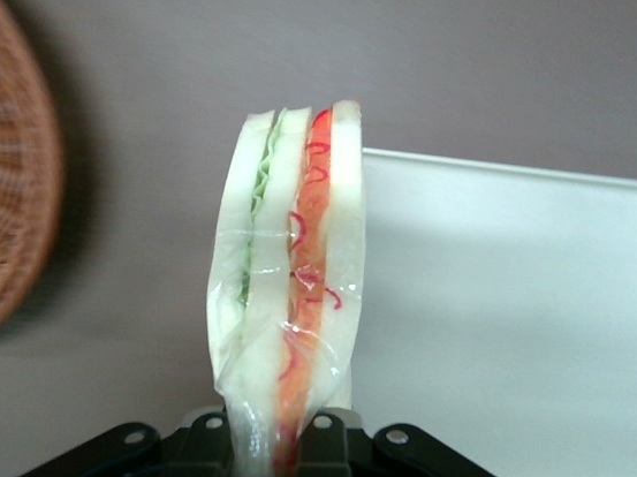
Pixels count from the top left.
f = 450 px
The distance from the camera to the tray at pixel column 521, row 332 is 0.33m.
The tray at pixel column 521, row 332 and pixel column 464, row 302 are 0.05m apart.
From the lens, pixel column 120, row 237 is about 0.33m away.
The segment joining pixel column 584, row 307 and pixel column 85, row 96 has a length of 0.39m.
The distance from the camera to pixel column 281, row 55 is 0.30m.
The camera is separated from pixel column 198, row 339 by 0.35m.
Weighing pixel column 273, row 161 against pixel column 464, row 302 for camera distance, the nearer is pixel column 273, row 161.
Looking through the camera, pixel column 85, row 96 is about 0.31m away.
